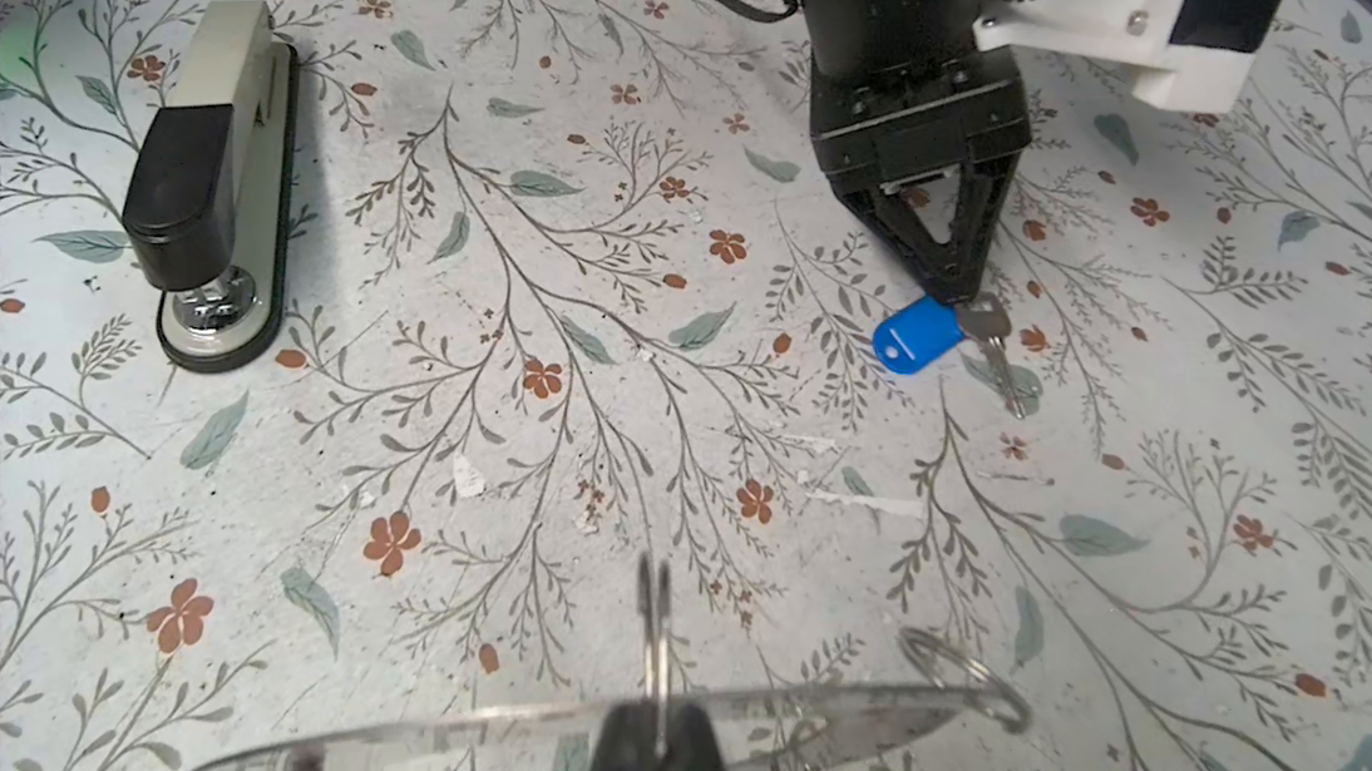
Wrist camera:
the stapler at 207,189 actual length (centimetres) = 14.6
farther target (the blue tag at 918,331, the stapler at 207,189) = blue tag
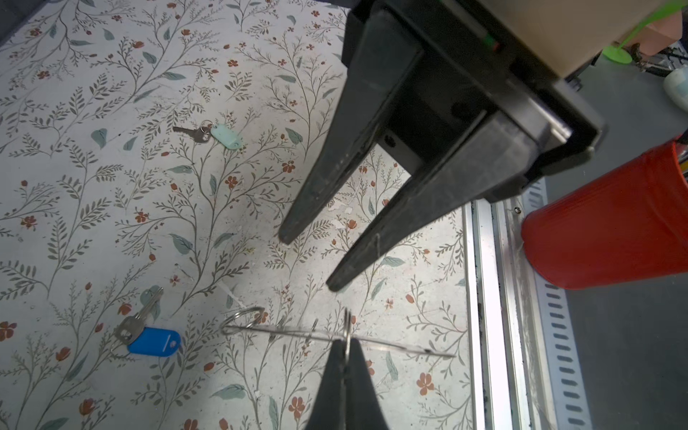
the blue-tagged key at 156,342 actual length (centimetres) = 4.2
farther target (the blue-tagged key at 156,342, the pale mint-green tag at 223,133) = pale mint-green tag
